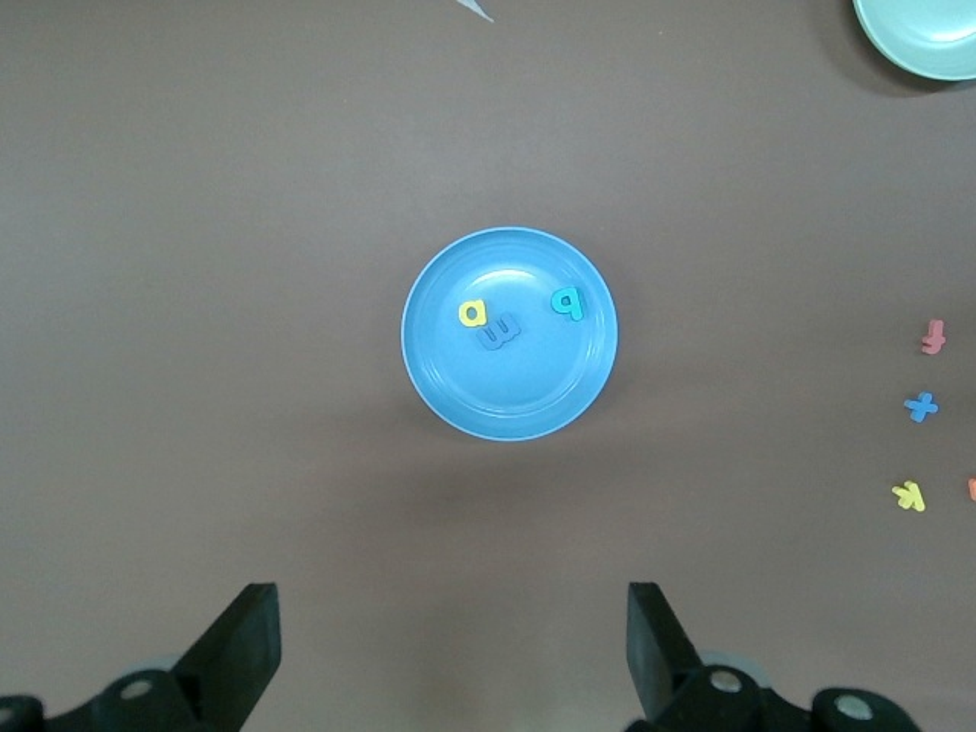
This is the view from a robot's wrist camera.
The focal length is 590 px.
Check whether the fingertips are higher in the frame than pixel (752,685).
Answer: Yes.
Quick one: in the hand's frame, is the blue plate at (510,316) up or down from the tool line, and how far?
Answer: The TCP, moving up or down in the gripper's frame to center on the blue plate at (510,316), needs to go 0.080 metres up.
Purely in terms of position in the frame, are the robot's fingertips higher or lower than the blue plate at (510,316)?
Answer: The robot's fingertips are lower in the frame.
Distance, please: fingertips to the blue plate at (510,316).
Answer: The gap from the gripper tips to the blue plate at (510,316) is around 0.410 metres.
